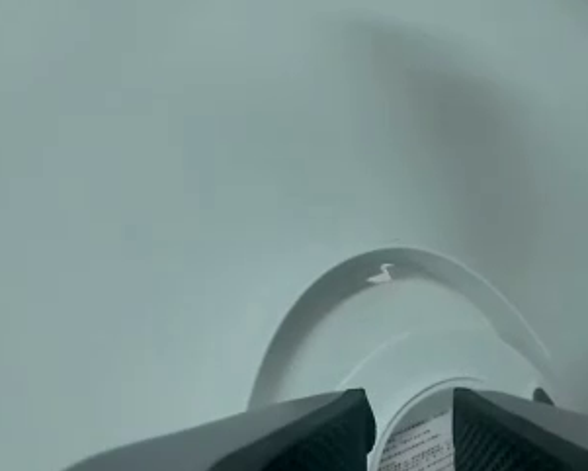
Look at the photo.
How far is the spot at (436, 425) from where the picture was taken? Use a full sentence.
The estimated depth of the spot at (436, 425) from the camera is 10.5 inches.
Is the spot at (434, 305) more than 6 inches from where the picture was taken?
Yes
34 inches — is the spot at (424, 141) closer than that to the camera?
Yes
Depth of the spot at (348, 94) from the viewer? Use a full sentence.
The spot at (348, 94) is at a depth of 13.4 inches.
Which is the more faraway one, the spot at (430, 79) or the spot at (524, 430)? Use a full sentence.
Between the spot at (430, 79) and the spot at (524, 430), the object deeper in the scene is the spot at (430, 79).
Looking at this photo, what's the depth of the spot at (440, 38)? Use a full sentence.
In camera coordinates, the spot at (440, 38) has a depth of 14.7 inches.
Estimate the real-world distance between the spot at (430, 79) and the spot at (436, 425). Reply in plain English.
Straight-line distance, the spot at (430, 79) to the spot at (436, 425): 18.0 inches.
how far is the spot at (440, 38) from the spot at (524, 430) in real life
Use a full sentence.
Measured point to point, the spot at (524, 430) and the spot at (440, 38) are 20.1 inches apart.
